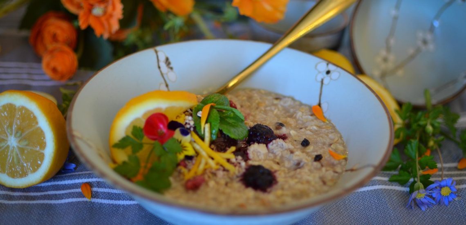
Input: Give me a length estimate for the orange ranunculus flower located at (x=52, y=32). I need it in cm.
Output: about 4.4 cm
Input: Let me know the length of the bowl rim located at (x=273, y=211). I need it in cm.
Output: about 17.4 cm
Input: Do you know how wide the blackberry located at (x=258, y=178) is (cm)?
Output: about 2.1 cm
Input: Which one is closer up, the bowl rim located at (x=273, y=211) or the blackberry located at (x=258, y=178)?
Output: the bowl rim
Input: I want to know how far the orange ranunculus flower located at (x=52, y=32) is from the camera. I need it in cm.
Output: about 51.8 cm
